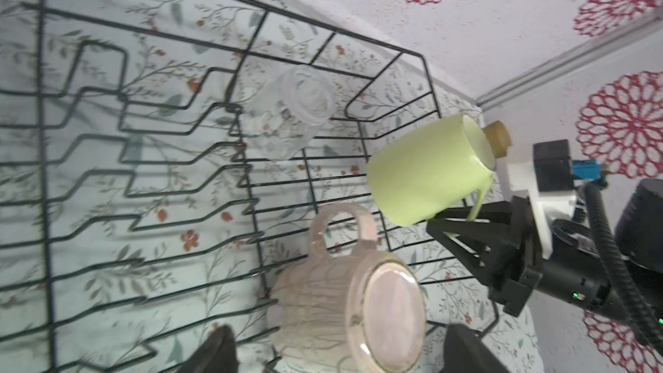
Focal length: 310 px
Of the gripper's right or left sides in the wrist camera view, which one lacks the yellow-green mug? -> left
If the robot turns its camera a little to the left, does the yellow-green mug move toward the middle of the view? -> no
